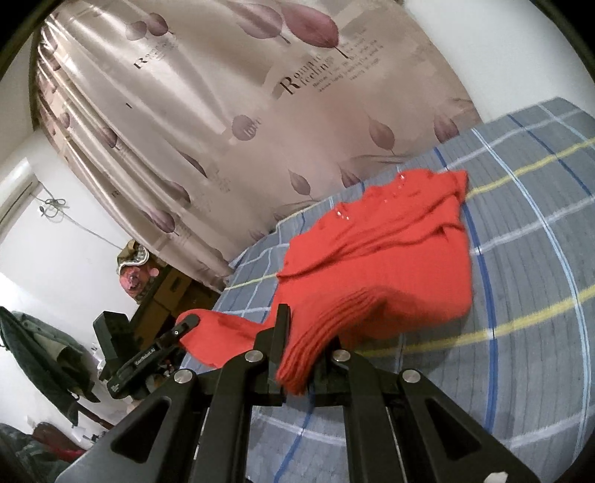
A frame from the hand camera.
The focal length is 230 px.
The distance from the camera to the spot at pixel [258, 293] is 58.4 cm.
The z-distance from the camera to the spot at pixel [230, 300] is 69.1 cm.
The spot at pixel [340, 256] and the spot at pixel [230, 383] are 35.8 cm apart.
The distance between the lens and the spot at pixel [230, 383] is 6.3 cm.
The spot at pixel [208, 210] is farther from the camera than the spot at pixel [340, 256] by 41.0 cm.
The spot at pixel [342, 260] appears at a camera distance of 40.3 cm.
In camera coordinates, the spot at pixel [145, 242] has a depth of 108.0 cm.
